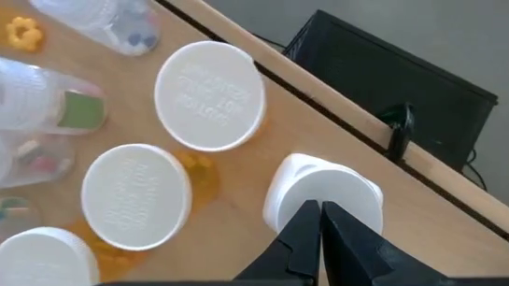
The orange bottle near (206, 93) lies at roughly 0.124 m from the camera.
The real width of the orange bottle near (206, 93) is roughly 0.044 m.
